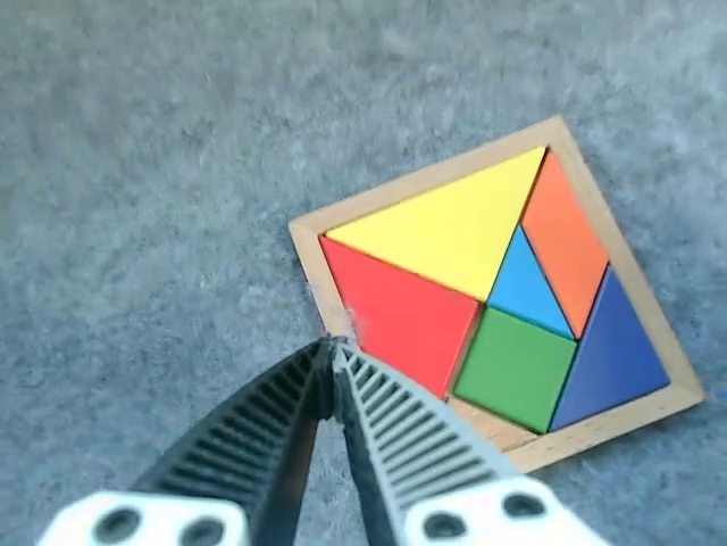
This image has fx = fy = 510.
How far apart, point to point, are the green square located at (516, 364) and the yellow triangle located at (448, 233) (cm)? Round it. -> About 6 centimetres, straight-line.
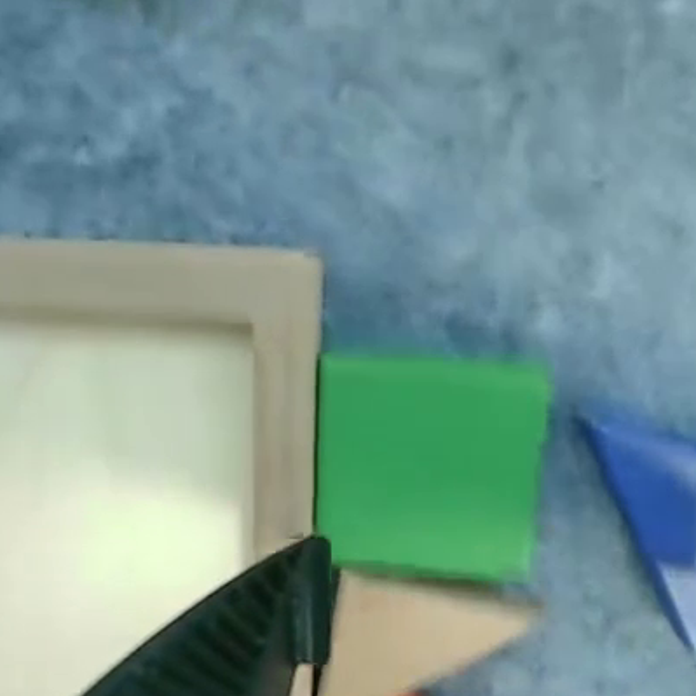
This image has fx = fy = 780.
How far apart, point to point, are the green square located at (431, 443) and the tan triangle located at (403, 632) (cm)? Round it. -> About 3 centimetres, straight-line.
